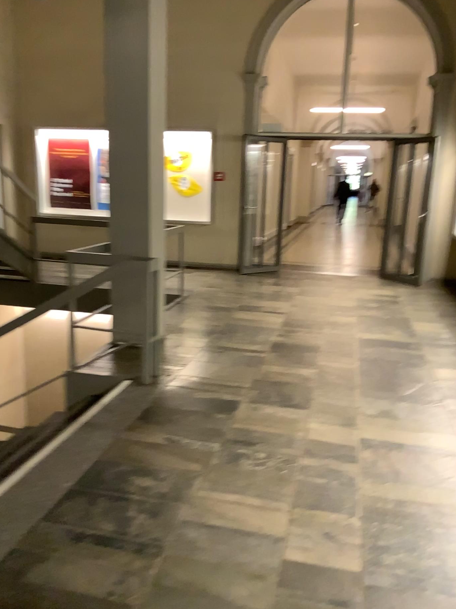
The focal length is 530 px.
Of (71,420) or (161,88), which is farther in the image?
(161,88)

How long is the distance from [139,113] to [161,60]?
45 cm

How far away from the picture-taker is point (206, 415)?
336cm

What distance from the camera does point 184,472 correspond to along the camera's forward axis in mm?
2678

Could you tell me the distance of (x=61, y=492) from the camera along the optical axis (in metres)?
2.47

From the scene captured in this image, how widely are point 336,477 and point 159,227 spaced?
106 inches

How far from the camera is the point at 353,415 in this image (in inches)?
135

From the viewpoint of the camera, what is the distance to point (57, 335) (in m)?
4.02

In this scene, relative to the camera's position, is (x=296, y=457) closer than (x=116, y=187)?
Yes

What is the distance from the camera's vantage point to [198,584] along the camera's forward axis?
1.93 metres

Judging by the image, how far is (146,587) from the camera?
75.4 inches

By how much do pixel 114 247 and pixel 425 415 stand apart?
2.71 metres

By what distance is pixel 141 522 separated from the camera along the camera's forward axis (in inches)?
89.7

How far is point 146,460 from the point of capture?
2.79m

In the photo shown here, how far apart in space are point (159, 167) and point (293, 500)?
3.05 m

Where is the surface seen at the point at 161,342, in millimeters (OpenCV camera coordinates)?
(-588, 339, 4702)

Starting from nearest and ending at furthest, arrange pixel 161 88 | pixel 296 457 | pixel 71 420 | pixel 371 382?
pixel 296 457
pixel 71 420
pixel 371 382
pixel 161 88

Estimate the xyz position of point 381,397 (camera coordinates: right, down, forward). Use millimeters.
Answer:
(1078, 655, 3715)

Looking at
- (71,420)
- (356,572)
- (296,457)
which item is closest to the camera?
(356,572)

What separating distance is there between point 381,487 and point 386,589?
699mm

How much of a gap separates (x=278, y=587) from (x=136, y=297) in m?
2.37

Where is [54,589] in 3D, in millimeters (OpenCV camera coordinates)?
(-621, 1020, 1894)

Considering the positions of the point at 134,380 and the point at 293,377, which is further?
the point at 293,377
